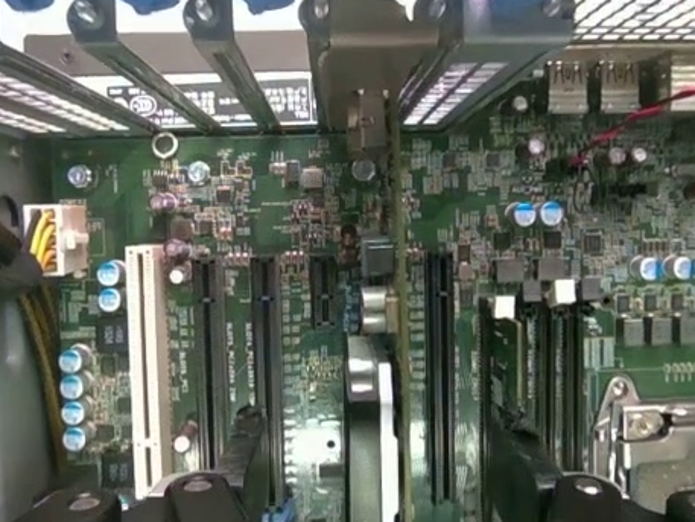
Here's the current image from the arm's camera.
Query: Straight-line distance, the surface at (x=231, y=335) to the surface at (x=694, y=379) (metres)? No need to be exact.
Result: around 0.17 m
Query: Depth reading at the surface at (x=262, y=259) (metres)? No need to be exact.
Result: around 0.21 m
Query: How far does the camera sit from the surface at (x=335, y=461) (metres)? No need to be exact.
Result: around 0.22 m
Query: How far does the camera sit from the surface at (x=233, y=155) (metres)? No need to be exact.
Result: around 0.21 m
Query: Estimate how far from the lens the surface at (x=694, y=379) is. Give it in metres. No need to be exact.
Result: around 0.22 m
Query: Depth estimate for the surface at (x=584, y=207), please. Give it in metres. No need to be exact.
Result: around 0.22 m
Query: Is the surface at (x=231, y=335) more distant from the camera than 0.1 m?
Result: yes
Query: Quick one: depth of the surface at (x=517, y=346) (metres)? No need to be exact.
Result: around 0.22 m
